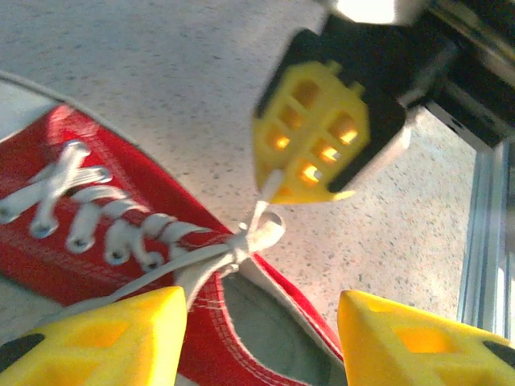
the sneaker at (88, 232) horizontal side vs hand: left
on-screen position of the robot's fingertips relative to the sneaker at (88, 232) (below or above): below
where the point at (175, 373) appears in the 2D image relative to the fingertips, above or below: below
